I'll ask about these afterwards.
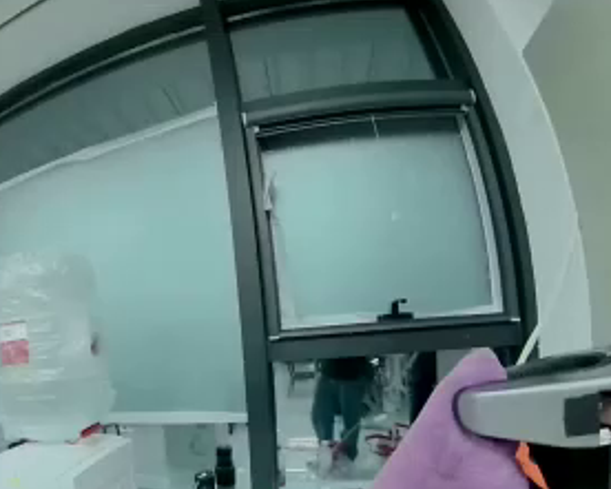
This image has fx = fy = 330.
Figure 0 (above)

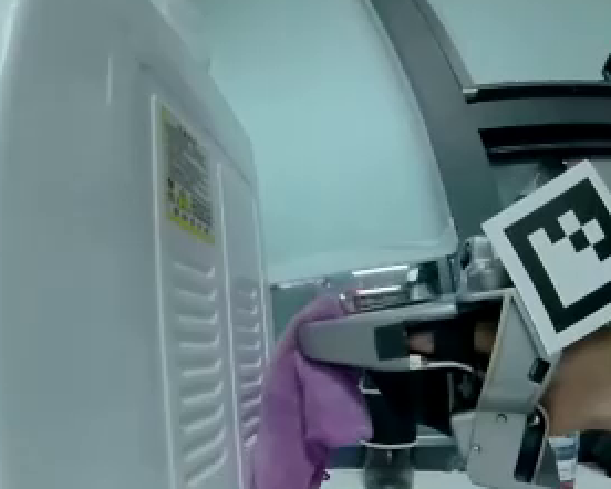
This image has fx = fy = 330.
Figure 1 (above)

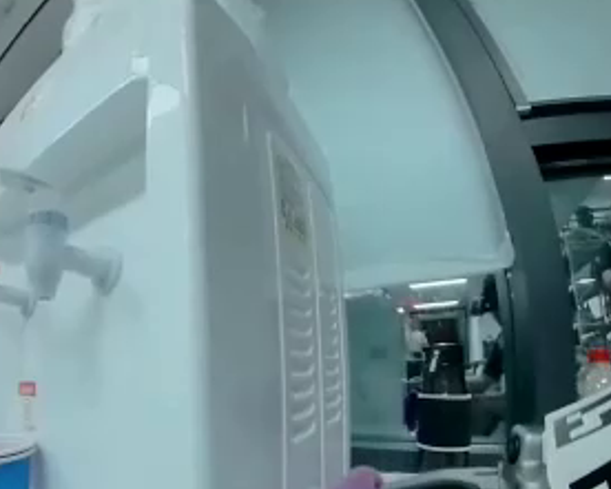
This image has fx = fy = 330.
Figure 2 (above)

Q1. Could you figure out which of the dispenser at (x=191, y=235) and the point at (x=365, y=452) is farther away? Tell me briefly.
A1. The point at (x=365, y=452) is the more distant one.

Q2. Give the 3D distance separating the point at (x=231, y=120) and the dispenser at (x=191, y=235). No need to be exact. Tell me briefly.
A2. approx 0.09 m

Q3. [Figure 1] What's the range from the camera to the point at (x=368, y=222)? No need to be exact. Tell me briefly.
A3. It's 0.75 m away.

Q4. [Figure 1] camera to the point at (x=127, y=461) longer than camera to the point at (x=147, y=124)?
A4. No

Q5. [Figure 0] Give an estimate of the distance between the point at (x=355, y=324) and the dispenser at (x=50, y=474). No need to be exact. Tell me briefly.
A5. It comes to 0.96 m.

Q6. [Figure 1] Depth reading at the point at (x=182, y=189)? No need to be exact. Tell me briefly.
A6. Roughly 0.18 m.

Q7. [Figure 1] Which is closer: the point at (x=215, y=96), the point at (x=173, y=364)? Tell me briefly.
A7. The point at (x=173, y=364) is closer to the camera.

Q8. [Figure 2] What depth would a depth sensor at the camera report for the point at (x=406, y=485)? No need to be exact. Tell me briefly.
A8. About 0.20 m from the camera.

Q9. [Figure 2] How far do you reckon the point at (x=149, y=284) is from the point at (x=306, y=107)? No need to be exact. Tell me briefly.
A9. I get 0.97 m.

